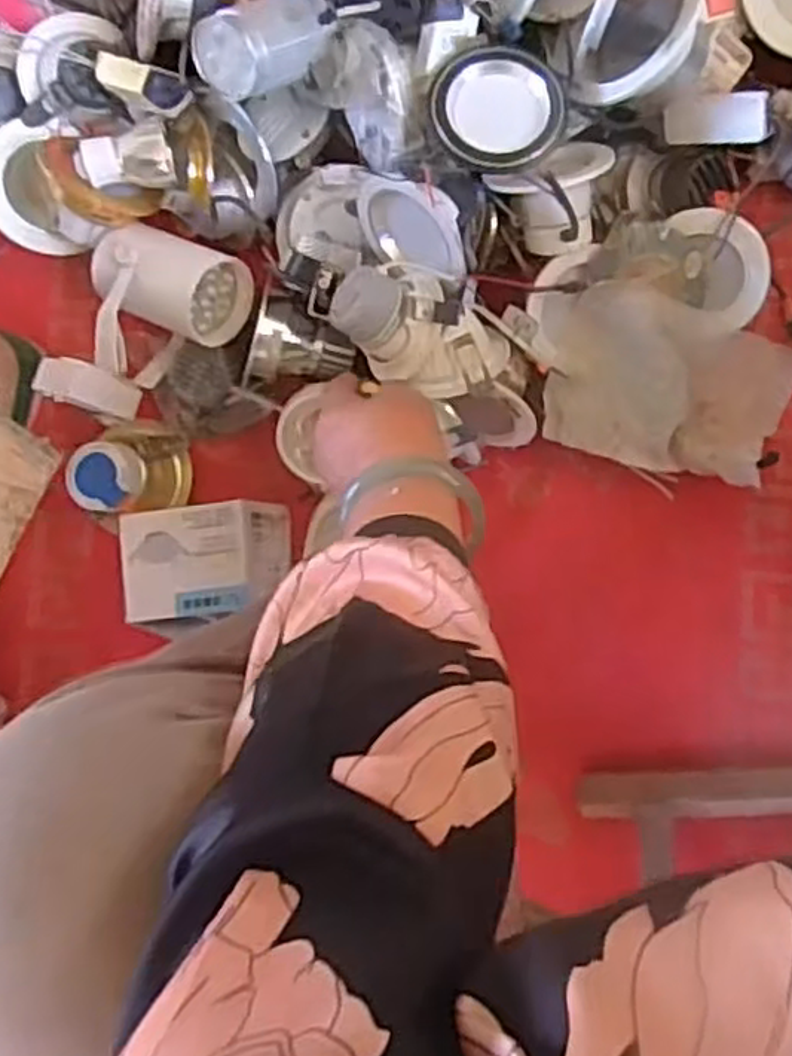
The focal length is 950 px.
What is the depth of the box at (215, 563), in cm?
72.5
